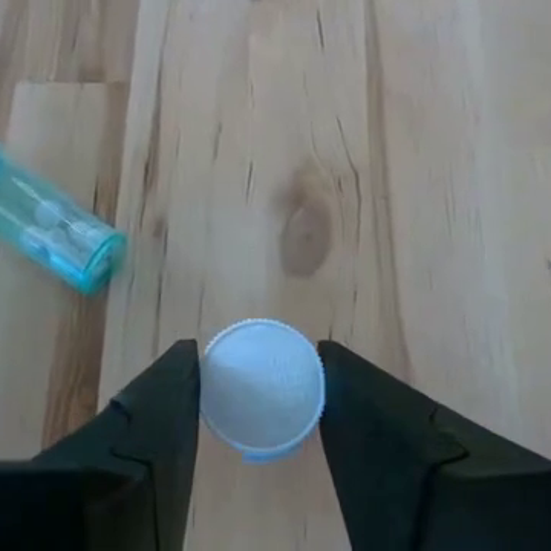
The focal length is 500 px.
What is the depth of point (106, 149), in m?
0.18
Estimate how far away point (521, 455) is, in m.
0.06
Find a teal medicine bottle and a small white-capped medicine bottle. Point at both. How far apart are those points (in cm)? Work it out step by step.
Teal medicine bottle: at (26, 211), depth ~ 15.9 cm
Small white-capped medicine bottle: at (262, 387), depth ~ 9.7 cm
Offset in the image plane ~ 8.3 cm
Depth offset = 15.9 - 9.7 = 6.2 cm
Straight-line distance = sqrt(offset in the image plane**2 + depth offset**2) = sqrt(8.3**2 + 6.2**2) = 10.4 cm
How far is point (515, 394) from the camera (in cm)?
15.7
